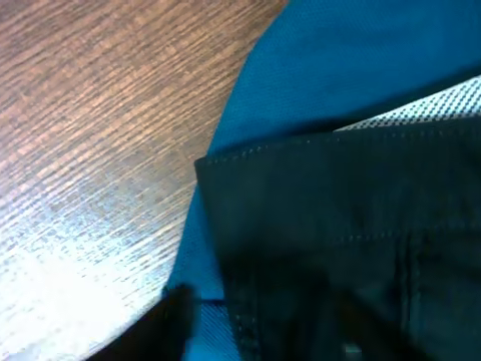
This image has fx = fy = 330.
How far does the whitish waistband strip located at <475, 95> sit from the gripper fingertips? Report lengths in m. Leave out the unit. 0.089
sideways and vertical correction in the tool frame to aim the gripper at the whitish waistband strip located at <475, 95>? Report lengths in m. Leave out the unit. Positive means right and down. (0.065, -0.053)
